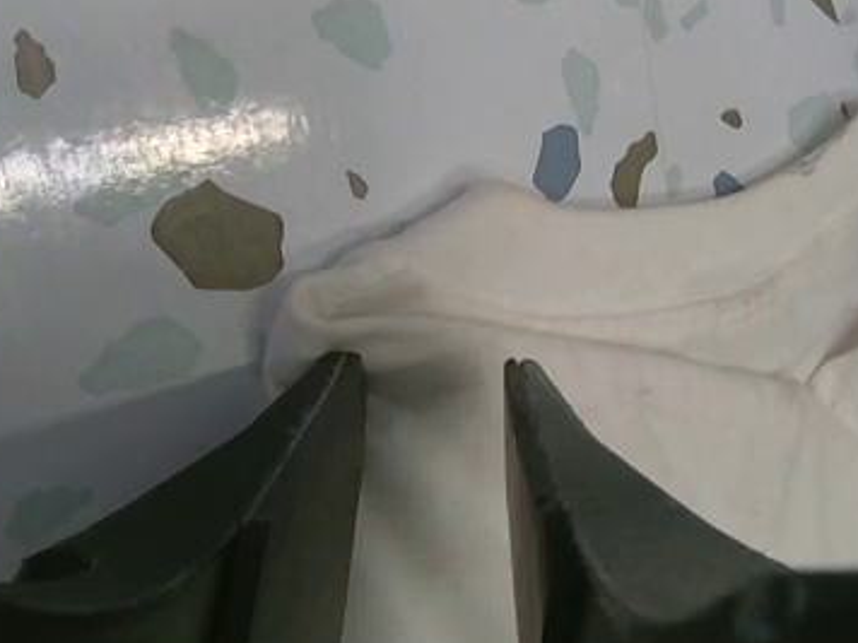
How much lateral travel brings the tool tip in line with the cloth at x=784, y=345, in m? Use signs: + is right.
+0.079
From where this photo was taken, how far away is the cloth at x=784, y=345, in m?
0.219
